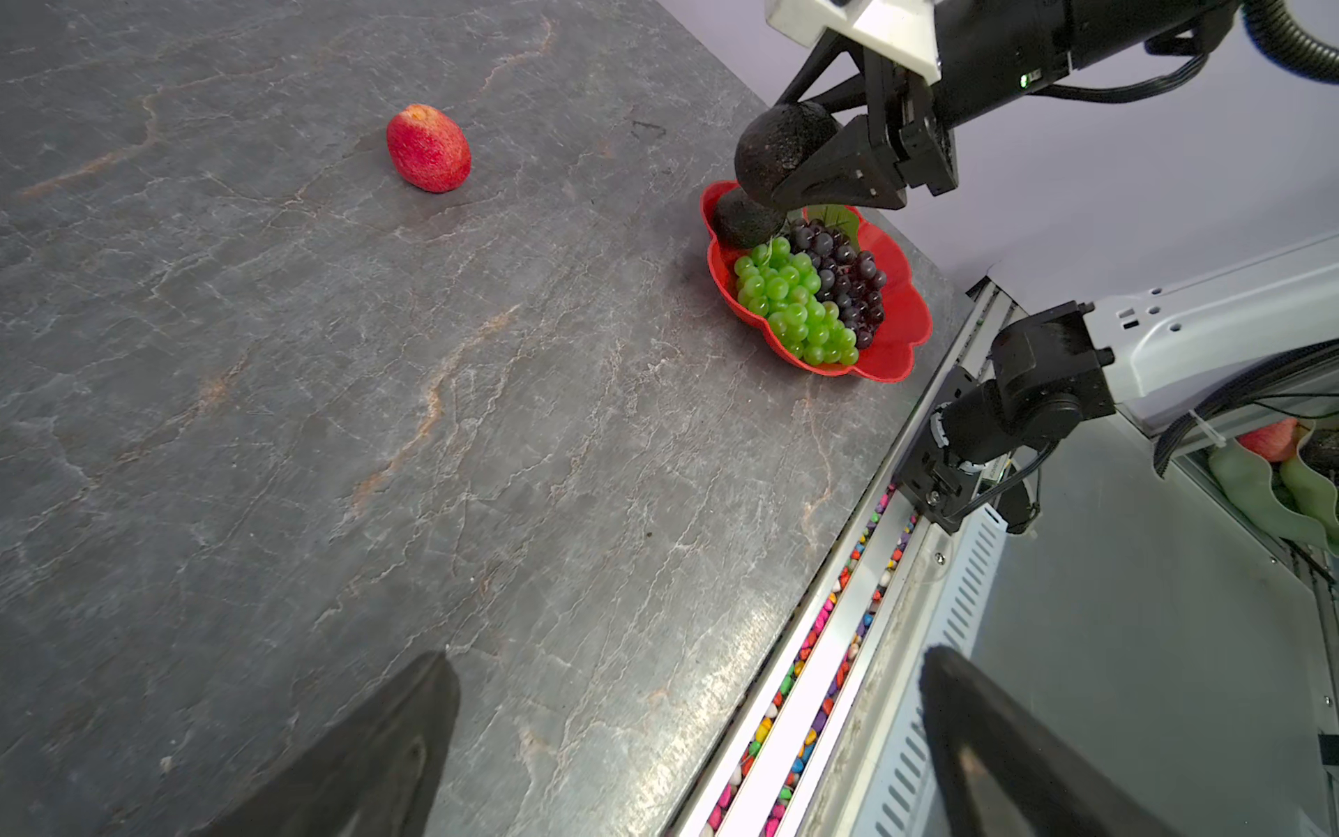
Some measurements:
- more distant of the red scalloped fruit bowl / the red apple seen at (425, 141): The red scalloped fruit bowl.
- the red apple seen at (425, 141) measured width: 5.6 centimeters.
